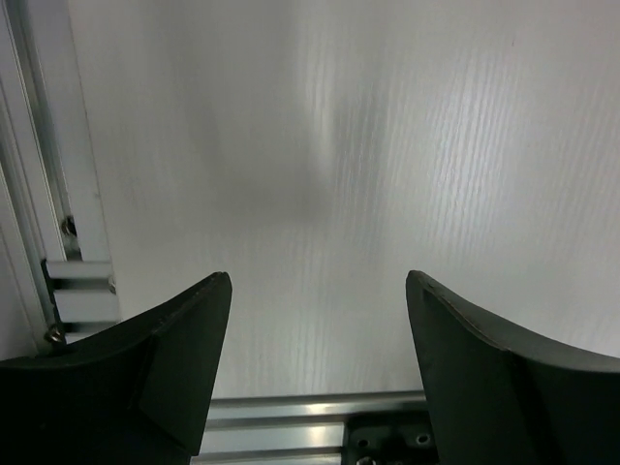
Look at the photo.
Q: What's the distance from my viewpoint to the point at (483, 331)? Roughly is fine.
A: About 85 mm
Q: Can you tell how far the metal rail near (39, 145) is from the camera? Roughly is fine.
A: About 182 mm
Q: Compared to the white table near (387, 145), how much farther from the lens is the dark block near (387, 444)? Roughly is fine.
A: About 70 mm
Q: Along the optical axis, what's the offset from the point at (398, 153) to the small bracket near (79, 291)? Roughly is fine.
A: About 32 mm
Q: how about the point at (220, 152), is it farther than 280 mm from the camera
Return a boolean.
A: False
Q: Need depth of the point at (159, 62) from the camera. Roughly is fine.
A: About 156 mm
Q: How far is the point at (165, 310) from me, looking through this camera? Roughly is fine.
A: About 102 mm
